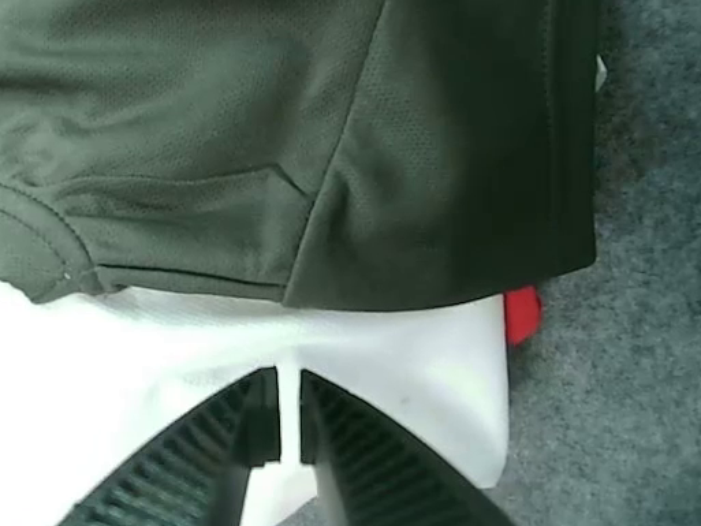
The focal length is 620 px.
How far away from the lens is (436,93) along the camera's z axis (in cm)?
16.2

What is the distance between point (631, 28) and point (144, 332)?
19.5 centimetres

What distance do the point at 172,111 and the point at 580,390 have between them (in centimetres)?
17.7

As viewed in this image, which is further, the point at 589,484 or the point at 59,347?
the point at 589,484

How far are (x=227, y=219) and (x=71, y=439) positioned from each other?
74 mm

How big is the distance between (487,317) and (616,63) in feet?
0.357

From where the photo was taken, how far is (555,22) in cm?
17.7

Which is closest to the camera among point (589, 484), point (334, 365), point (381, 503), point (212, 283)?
point (381, 503)

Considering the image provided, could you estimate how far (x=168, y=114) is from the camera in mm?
166

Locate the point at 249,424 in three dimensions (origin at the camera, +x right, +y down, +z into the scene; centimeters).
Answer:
(-2.0, 3.1, 11.7)

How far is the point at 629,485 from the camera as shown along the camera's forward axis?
0.238 m

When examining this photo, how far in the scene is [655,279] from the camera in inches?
9.10

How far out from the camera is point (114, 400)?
161mm

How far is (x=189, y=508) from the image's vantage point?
88mm

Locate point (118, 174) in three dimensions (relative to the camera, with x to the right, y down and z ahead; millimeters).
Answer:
(-63, -24, 164)

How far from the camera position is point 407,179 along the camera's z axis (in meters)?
0.165

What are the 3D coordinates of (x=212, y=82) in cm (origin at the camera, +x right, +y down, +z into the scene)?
(-3.7, -4.8, 16.6)

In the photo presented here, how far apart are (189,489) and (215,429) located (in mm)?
18

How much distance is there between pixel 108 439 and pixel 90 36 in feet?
0.361

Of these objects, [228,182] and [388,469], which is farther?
[228,182]

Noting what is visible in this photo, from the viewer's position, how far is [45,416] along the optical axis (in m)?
0.167

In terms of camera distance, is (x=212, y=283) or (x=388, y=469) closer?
(x=388, y=469)

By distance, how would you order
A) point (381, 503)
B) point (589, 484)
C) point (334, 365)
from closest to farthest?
point (381, 503)
point (334, 365)
point (589, 484)
